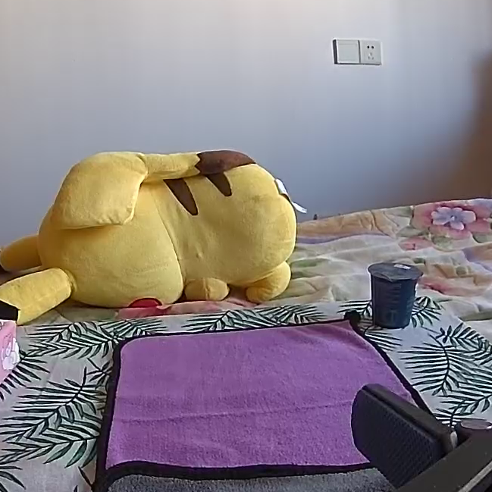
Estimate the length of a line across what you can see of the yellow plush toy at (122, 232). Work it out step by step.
Real span ≈ 46.3 cm
Edges: (15, 242), (295, 217)
Span in pixels = √((295 - 15)² + (242 - 217)²) = 281 px
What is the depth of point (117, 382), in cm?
55.0
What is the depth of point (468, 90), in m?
1.79
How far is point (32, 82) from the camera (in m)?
1.73
